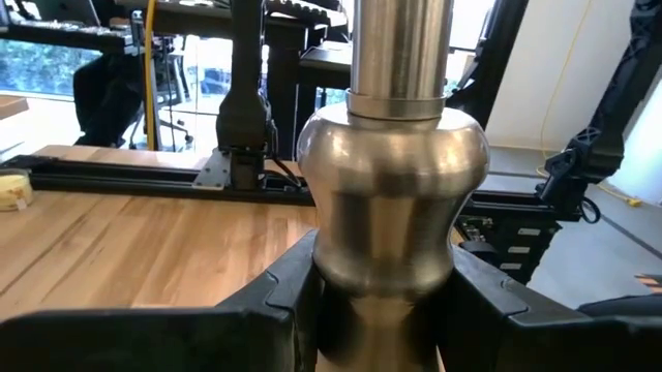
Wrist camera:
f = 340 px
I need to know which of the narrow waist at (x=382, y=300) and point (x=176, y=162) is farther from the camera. Point (x=176, y=162).
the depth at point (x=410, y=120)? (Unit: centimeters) 6.8cm.
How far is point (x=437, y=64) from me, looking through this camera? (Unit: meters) 0.066m.
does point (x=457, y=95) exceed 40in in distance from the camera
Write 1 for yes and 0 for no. 0
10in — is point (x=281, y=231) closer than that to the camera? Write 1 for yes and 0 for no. 0
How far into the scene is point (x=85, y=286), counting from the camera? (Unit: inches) 15.0in.
